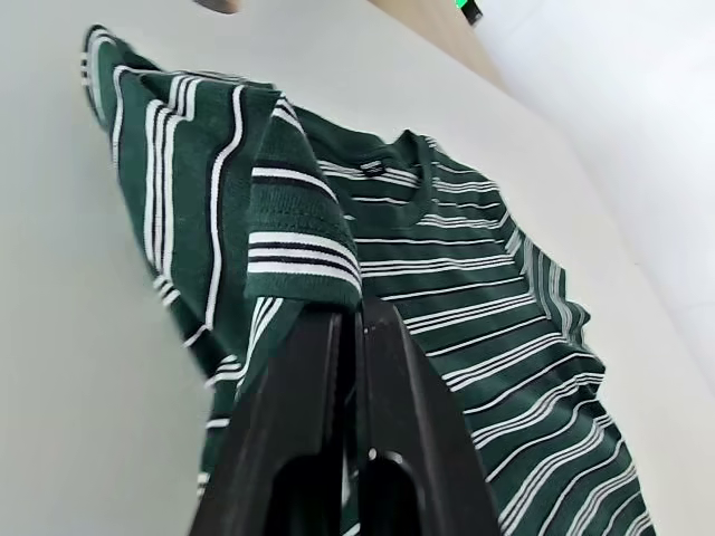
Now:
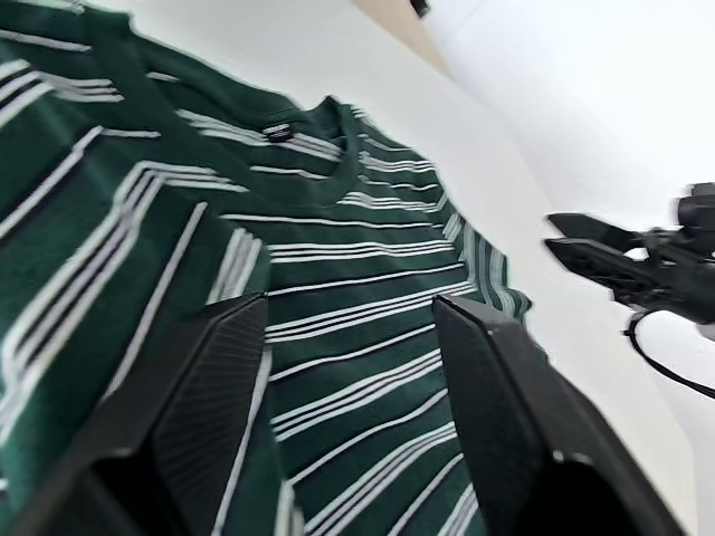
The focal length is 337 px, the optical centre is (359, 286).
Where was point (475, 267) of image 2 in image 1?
[534, 280]
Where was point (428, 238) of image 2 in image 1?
[492, 253]
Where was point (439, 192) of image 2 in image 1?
[501, 210]
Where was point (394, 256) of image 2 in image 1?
[464, 270]
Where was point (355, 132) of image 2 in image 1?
[429, 160]
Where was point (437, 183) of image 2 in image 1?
[499, 202]
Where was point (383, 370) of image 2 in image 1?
[461, 367]
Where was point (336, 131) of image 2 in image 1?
[414, 160]
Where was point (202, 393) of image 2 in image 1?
on the gripper
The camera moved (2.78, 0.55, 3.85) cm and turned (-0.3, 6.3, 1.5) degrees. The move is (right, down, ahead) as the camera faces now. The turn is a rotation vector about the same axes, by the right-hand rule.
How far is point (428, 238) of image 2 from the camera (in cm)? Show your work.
In image 1: (492, 253)
Lens distortion: small
Without the rotation = (492, 253) rotated by (0.3, -6.3, -1.5) degrees = (450, 250)
Shift in x = 450 - 428 = 22 px
Pixels from centre = 450 - 359 = 91 px
Depth = (focal length · move right - pixels from centre · move ahead) / shift = (337 · 2.78 - 91 · 3.85) / 22 = (936.86 - 350.35) / 22 = 586.51 / 22 = 26.7 cm
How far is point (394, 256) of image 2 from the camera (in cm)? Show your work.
In image 1: (464, 270)
Lens distortion: small
Without the rotation = (464, 270) rotated by (0.3, -6.3, -1.5) degrees = (424, 266)
Shift in x = 424 - 394 = 30 px
Pixels from centre = 424 - 359 = 65 px
Depth = (focal length · move right - pixels from centre · move ahead) / shift = (337 · 2.78 - 65 · 3.85) / 30 = (936.86 - 250.25) / 30 = 686.61 / 30 = 22.9 cm
